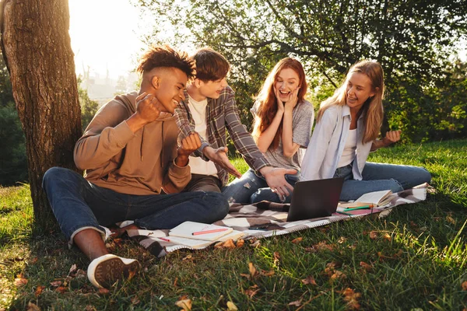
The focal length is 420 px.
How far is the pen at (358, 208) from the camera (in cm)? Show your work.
Edges: (344, 209), (373, 206)
True size parallel to the image plane ~ 24.3 cm
Size in the image = sqrt((373 - 344)**2 + (209 - 206)**2) = 29 px
Depth = focal length * true size / size in the image = 420 * 24.3 / 29 = 351.9 cm
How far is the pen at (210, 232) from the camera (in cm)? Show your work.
Edges: (191, 234), (229, 229)
True size parallel to the image plane ~ 26.4 cm
Size in the image = sqrt((229 - 191)**2 + (234 - 229)**2) = 38 px
Depth = focal length * true size / size in the image = 420 * 26.4 / 38 = 291.8 cm
